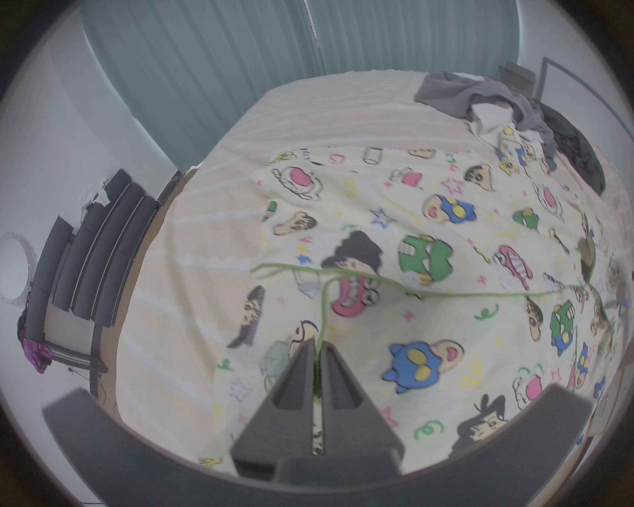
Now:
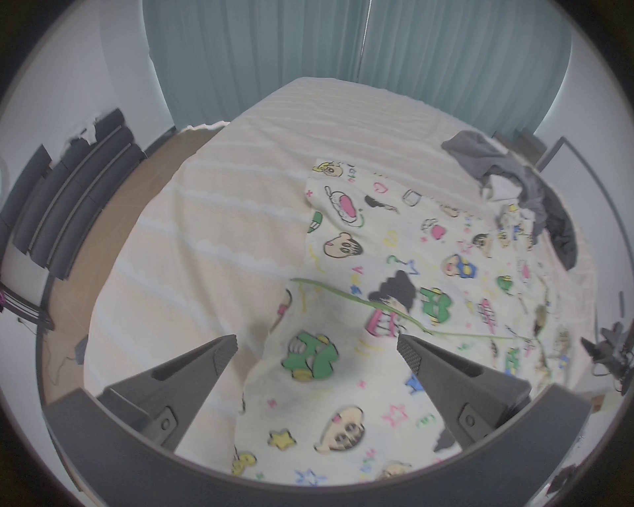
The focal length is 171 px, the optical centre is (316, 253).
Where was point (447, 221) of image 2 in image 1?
[422, 165]
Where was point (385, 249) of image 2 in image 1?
[342, 214]
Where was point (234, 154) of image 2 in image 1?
[210, 178]
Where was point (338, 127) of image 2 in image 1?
[299, 121]
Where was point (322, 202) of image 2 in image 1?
[272, 190]
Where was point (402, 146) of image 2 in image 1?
[366, 113]
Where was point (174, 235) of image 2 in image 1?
[167, 258]
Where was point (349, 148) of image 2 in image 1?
[309, 134]
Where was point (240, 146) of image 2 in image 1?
[214, 170]
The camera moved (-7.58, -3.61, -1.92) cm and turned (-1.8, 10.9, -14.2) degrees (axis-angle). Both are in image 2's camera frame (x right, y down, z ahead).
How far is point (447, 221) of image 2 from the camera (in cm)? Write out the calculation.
Same point in image 1: (422, 165)
Lens distortion: too large to triangulate
Estimated depth: about 22.1 cm
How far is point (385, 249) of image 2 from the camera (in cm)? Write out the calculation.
Same point in image 1: (342, 214)
Lens distortion: small
Without the rotation = (342, 214) rotated by (1.8, -10.9, 14.2) degrees = (319, 213)
Disparity in x = 319 - 385 = -66 px
Pixels from centre = 319 - 316 = 3 px
Depth = (focal length * move right - pixels from centre * move ahead) / disparity = (171 * (-7.58) - 3 * (-1.92)) / (-66) = (-1296.18 - (-5.76)) / (-66) = -1290.42 / (-66) = 19.6 cm
